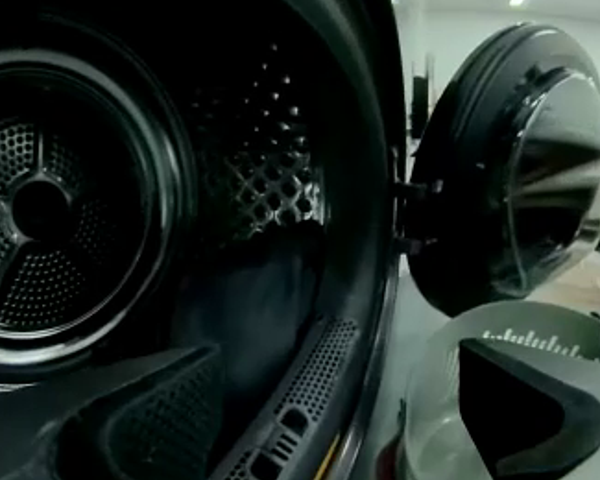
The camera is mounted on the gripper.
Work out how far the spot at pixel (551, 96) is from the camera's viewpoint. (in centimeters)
21.3 cm.
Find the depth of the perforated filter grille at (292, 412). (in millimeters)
249 mm.
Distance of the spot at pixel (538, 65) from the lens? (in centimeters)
20.7 cm.
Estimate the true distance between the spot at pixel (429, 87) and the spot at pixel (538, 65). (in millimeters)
2777 mm.
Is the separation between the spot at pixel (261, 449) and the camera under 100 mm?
No.
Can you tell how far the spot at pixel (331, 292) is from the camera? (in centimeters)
32.8 cm.
